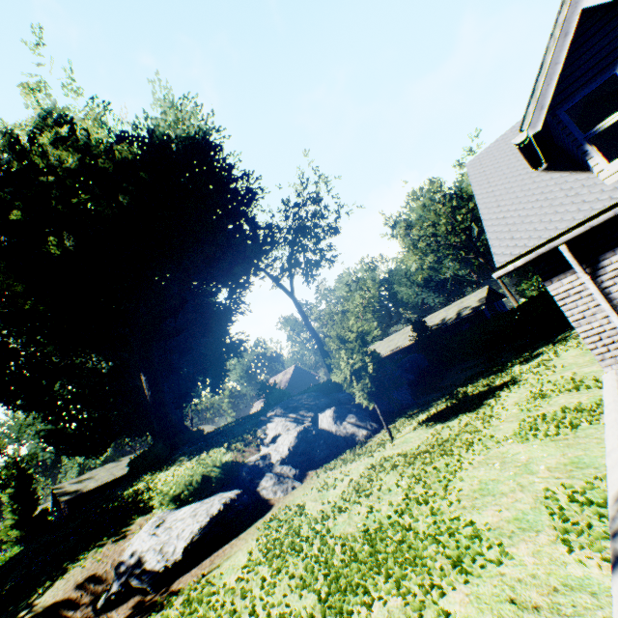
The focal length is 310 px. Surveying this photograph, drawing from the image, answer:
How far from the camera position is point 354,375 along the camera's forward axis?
11695 mm

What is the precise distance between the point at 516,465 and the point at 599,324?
9.97 feet

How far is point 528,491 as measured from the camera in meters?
4.80

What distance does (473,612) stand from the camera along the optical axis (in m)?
3.31

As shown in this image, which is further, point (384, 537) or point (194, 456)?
point (194, 456)

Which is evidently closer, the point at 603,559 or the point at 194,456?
the point at 603,559

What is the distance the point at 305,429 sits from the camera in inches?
534

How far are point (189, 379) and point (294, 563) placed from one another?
4014 cm

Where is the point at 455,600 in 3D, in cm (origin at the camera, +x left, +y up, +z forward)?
(-169, -336, 357)

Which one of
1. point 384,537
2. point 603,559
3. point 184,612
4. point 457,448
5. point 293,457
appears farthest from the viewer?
point 293,457

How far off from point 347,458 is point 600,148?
1471 centimetres

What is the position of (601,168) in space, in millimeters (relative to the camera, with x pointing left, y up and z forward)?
(-5325, 2561, 5633)

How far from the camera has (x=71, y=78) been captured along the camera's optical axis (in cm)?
1639

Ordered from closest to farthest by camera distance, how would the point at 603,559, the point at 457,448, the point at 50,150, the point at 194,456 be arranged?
1. the point at 603,559
2. the point at 457,448
3. the point at 194,456
4. the point at 50,150

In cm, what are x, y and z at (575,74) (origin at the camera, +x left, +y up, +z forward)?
(-493, 434, 573)

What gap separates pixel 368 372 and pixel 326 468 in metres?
4.16

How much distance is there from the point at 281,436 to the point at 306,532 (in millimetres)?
6744

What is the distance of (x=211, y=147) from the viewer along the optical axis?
2148cm

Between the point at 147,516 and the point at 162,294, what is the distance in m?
19.7

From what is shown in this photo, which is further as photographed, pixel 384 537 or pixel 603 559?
pixel 384 537

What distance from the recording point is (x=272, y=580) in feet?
19.2

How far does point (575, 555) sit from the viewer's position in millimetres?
3414

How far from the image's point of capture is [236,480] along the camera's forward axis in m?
11.7
